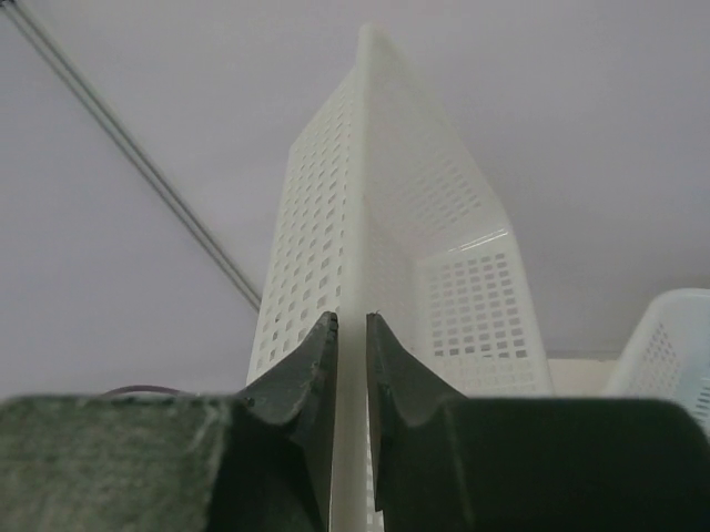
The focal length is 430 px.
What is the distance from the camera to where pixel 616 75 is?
0.483 m

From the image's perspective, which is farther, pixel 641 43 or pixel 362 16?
pixel 362 16

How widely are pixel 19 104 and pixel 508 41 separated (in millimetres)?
795

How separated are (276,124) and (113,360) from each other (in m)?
0.550

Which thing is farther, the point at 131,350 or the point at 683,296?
the point at 131,350

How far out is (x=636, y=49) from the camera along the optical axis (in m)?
0.460

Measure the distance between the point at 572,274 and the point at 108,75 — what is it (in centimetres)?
89.5

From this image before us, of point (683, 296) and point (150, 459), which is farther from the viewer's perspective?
point (683, 296)

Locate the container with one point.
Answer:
(323, 222)

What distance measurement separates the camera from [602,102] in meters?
0.507

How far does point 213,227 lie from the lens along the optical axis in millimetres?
981

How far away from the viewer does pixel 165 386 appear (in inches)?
35.90

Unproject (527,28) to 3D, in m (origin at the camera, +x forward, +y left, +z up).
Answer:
(0.485, -0.194, 0.274)

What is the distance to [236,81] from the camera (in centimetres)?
68.8

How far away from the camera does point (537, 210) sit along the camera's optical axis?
63.8cm

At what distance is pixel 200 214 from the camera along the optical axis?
3.165 feet

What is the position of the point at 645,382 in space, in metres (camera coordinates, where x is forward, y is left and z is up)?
(0.478, -0.322, -0.127)

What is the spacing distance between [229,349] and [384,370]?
1.023 m
